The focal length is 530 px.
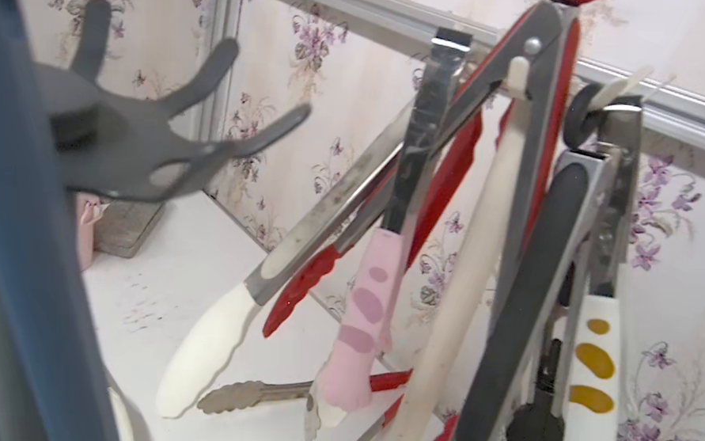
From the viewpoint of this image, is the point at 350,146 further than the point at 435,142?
Yes

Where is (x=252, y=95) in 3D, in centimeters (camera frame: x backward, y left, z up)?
(-88.3, 17.3, 19.2)

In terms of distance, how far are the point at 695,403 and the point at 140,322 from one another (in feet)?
1.90

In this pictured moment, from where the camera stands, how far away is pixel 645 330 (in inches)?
21.76

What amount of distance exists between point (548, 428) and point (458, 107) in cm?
17.9

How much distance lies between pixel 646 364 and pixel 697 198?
5.94 inches

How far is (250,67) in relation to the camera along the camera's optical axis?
34.62 inches

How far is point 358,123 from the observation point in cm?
74.4

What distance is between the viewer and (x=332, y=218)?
0.902ft

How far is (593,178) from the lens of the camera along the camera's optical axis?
8.70 inches

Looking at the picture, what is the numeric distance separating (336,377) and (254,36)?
2.304 feet

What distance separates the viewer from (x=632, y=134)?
24.2 cm

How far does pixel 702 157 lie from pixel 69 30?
0.77 metres

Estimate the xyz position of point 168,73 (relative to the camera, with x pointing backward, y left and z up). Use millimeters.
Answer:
(-880, 316, 232)

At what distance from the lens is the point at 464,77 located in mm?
239

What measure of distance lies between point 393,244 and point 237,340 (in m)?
0.10

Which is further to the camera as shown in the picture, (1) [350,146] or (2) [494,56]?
(1) [350,146]

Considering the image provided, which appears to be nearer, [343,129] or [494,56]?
[494,56]

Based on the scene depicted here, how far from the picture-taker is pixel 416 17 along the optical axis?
632mm

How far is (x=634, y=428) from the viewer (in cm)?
56.5

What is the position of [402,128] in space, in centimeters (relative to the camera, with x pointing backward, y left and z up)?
(-27.1, -2.1, 4.1)
